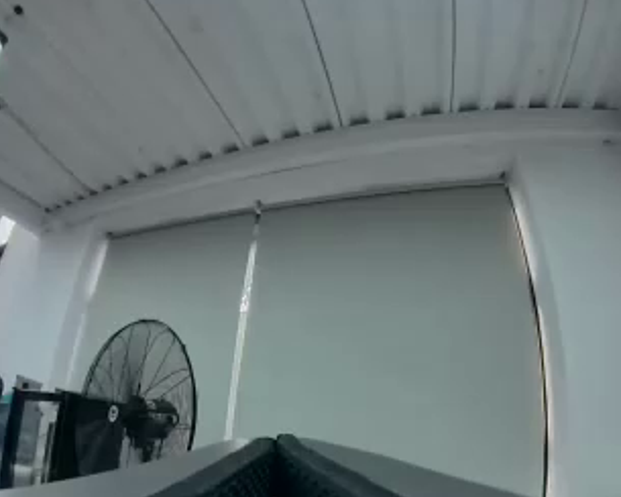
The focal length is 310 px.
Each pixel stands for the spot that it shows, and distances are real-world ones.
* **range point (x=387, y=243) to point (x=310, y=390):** 1.17 m
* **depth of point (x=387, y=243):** 2.26 m
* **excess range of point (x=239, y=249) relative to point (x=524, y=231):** 0.56 m
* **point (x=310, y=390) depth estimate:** 1.90 m
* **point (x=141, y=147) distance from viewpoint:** 2.62 m
